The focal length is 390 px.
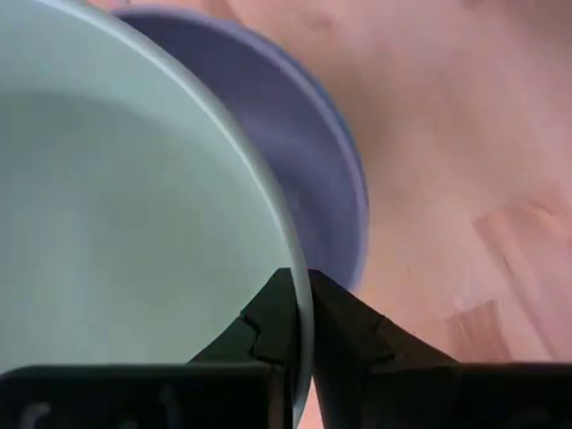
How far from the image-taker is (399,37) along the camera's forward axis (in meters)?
0.189

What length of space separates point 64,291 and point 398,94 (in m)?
0.173

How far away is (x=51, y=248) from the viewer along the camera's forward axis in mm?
128

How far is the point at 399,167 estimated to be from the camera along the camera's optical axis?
20.9 centimetres

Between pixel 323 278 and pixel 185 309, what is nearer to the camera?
pixel 323 278

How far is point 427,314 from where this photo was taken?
0.770ft

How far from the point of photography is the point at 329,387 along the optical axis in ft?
0.251

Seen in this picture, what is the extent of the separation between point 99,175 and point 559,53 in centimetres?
20.0

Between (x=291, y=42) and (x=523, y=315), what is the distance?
19.8cm

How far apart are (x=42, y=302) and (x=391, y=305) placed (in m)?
0.186

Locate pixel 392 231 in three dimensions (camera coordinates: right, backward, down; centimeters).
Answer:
(6.0, -22.2, 1.0)

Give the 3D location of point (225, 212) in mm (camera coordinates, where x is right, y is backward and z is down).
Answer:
(-18, -111, -1)

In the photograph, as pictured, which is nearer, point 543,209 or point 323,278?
point 323,278

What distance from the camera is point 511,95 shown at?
0.188m

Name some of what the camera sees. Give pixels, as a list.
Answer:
- lavender bowl (315, 143)

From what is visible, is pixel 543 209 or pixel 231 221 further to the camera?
pixel 543 209

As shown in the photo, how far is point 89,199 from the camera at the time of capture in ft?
0.404

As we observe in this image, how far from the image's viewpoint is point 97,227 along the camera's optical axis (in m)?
0.126
